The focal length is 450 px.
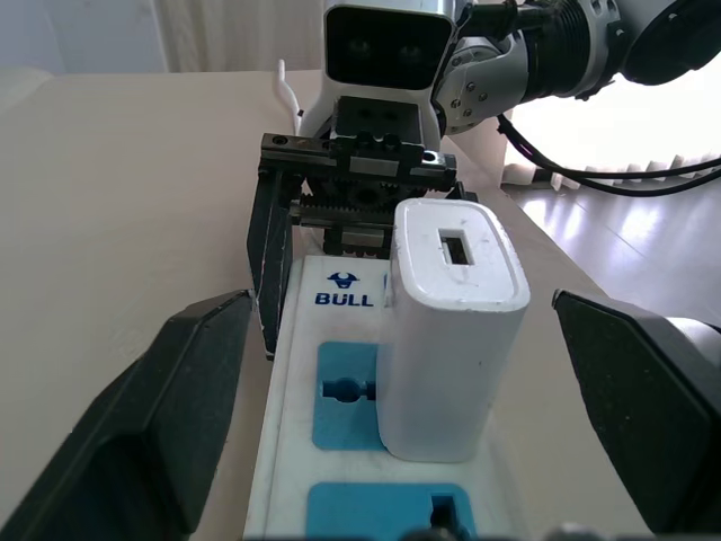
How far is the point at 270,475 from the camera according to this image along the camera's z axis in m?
0.104

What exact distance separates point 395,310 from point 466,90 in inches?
7.99

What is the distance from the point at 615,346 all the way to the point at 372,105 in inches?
5.07

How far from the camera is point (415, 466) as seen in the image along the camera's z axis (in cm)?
10.8

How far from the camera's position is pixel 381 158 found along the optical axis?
6.80 inches

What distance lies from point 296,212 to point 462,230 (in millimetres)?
94

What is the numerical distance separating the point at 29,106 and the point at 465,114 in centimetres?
45.8

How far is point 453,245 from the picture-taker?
3.98 inches

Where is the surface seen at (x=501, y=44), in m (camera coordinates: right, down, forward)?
(0.080, -0.129, 0.249)

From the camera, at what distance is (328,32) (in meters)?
0.147

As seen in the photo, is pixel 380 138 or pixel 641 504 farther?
pixel 380 138

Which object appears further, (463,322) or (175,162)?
(175,162)

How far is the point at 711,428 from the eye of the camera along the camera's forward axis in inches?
2.29

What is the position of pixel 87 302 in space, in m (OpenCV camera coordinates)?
(-0.128, 0.015, 0.206)

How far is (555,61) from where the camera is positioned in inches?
10.08

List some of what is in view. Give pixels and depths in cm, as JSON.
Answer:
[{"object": "charger", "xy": [451, 327], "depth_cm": 8.5}]

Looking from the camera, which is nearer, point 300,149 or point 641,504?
point 641,504

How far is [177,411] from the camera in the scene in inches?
2.53
